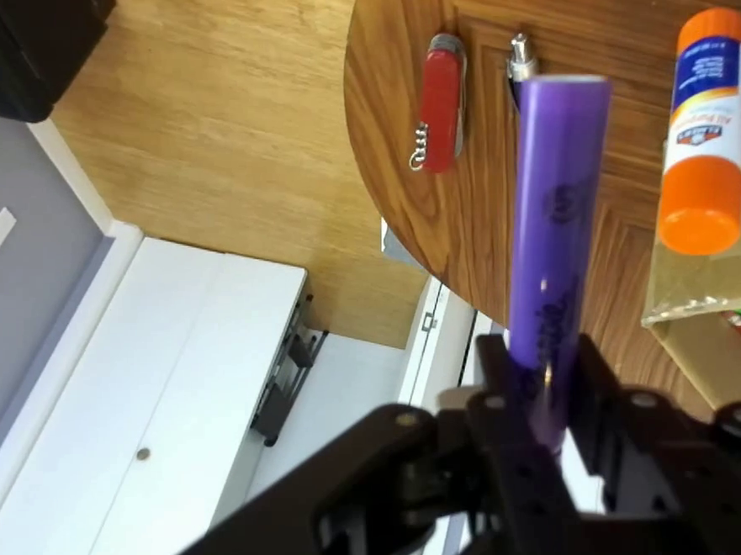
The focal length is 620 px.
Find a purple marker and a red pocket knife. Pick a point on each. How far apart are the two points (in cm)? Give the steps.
Purple marker: pixel (562, 202), depth ~ 12.4 cm
Red pocket knife: pixel (441, 110), depth ~ 31.9 cm
Offset in the image plane ~ 8.2 cm
Depth offset = 31.9 - 12.4 = 19.5 cm
Distance = sqrt(offset in the image plane**2 + depth offset**2) = sqrt(8.2**2 + 19.5**2) = 21.2 cm
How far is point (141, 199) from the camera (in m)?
2.390
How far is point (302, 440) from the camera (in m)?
2.685
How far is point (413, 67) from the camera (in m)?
0.319
